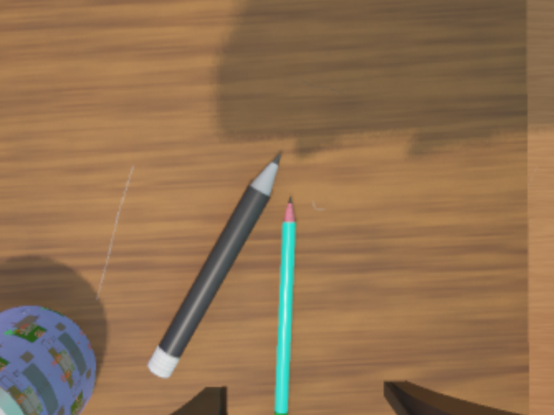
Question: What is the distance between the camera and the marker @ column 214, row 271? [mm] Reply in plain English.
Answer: Looks like 317 mm.

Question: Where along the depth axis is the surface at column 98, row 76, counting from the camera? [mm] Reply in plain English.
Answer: Approximately 320 mm.

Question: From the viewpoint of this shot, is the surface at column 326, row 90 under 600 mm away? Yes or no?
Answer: yes

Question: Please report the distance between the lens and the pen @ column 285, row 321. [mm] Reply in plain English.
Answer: 329 mm from the camera.

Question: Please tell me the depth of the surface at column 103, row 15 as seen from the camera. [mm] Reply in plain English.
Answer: About 318 mm from the camera.

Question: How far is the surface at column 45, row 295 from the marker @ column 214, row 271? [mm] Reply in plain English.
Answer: roughly 100 mm

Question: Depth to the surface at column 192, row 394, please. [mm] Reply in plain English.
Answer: It's about 335 mm away.

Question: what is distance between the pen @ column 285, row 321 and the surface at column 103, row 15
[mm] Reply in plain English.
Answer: Just about 197 mm.

